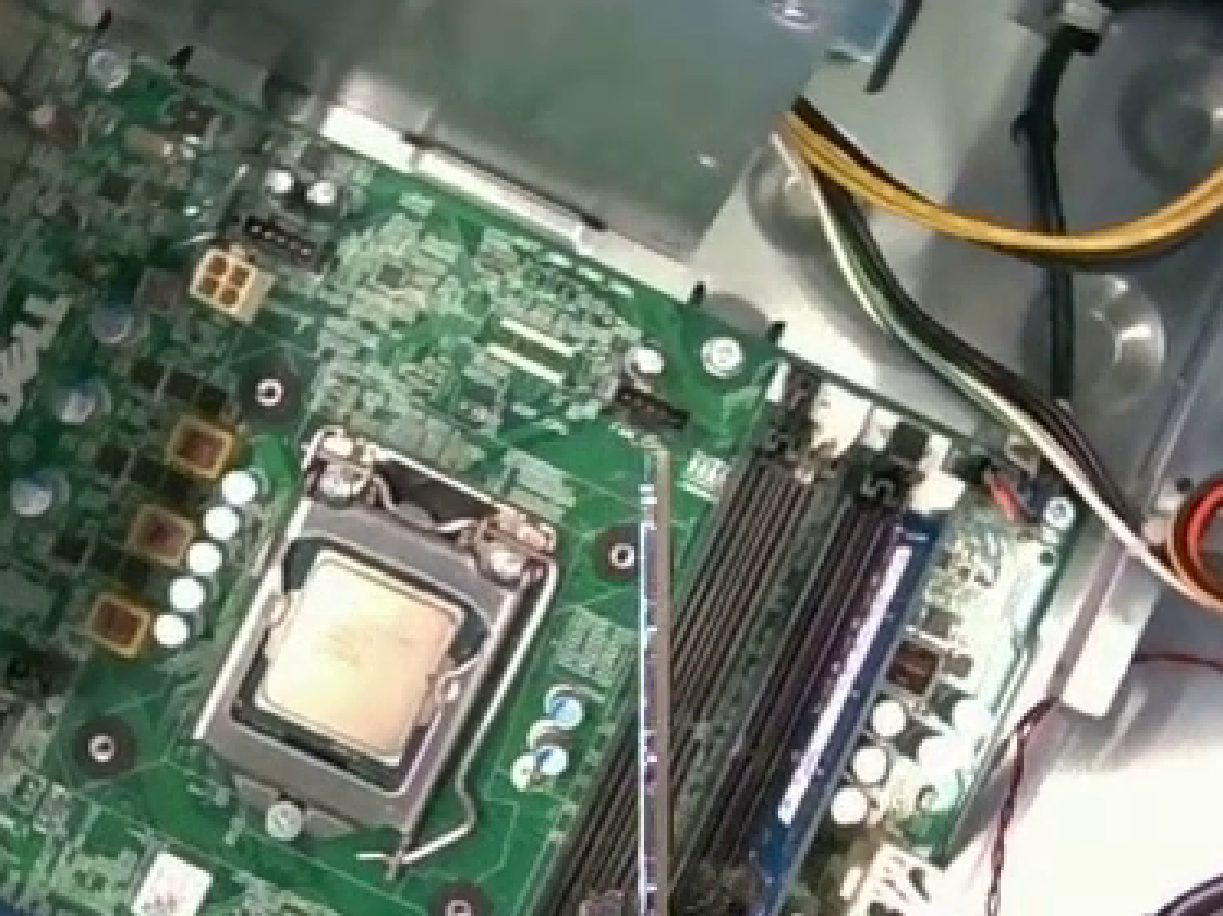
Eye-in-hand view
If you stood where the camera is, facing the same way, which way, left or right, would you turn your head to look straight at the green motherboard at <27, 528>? left
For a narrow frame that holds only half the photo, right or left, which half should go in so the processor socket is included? left
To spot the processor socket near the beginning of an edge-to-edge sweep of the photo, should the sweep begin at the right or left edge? left
